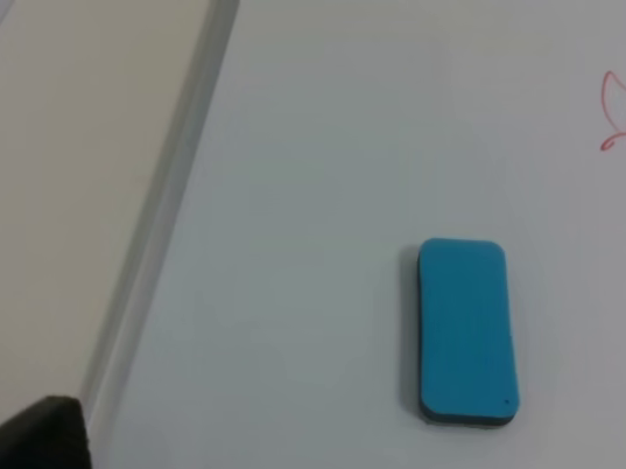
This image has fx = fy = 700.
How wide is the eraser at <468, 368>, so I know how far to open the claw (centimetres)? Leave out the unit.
4.7

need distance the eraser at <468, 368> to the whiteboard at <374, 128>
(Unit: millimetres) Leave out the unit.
180

